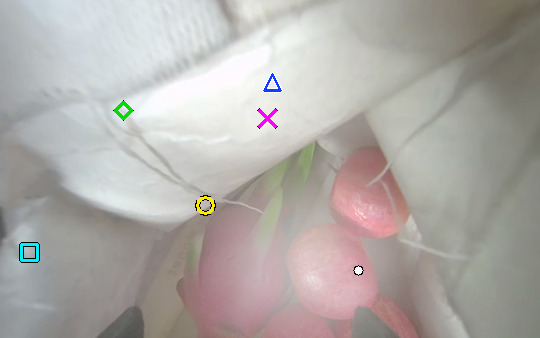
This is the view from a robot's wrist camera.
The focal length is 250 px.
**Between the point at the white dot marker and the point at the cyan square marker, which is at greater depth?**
The point at the white dot marker.

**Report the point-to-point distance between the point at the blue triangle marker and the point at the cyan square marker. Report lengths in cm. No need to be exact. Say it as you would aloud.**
Eleven centimetres.

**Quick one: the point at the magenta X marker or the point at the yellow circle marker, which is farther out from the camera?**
The point at the yellow circle marker.

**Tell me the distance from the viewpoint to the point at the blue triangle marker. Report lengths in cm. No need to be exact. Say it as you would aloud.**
Six centimetres.

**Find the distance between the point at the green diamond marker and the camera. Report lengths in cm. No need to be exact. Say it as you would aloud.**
Six centimetres.

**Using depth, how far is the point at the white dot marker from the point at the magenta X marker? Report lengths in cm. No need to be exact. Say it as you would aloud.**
Thirteen centimetres.

